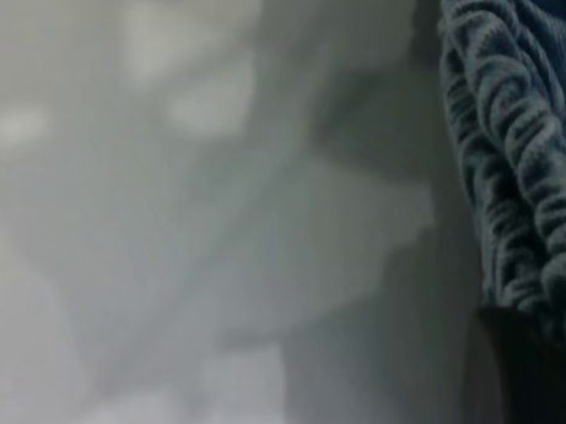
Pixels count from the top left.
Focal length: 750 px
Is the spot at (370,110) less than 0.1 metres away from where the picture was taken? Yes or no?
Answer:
No
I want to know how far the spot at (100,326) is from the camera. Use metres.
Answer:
0.188 metres
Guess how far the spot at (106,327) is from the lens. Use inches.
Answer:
7.4 inches
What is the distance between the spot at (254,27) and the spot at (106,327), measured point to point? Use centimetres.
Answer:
8.4 centimetres
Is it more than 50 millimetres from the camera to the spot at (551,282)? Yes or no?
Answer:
Yes
